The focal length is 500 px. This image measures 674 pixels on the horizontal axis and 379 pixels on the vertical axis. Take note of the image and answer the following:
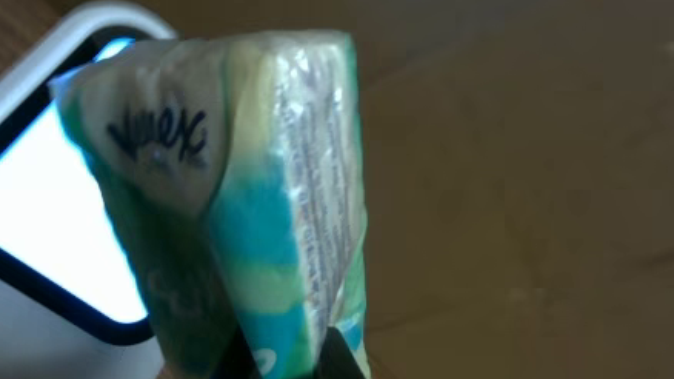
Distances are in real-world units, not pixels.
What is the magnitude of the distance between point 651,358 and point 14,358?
30.8 centimetres

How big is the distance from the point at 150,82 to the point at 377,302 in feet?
0.898

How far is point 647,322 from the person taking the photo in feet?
0.901

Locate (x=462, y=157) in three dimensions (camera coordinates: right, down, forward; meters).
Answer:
(0.060, -0.015, 0.244)

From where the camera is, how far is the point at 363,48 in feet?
0.736

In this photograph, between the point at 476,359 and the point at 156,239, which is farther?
the point at 476,359

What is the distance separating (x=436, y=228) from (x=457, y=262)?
2.6cm

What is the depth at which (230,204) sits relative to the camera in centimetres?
6.8

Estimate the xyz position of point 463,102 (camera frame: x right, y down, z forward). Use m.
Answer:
(0.056, -0.039, 0.226)

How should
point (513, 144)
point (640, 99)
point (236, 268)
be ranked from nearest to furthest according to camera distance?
point (236, 268) < point (640, 99) < point (513, 144)

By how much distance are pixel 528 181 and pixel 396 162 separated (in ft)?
0.206

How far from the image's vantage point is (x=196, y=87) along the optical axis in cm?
6.9

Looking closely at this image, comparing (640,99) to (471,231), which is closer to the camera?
(640,99)

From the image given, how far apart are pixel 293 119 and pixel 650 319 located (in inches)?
10.77

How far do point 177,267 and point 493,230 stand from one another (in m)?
0.212

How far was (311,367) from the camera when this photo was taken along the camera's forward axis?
0.076 metres

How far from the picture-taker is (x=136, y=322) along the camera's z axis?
14.3 centimetres

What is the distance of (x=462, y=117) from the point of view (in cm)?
23.1

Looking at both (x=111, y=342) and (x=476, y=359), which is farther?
(x=476, y=359)

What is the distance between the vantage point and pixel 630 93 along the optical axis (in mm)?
204

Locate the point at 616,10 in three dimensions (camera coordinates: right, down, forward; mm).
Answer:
(102, -66, 187)

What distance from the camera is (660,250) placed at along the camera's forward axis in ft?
0.802

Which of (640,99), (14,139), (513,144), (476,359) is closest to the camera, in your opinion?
(14,139)
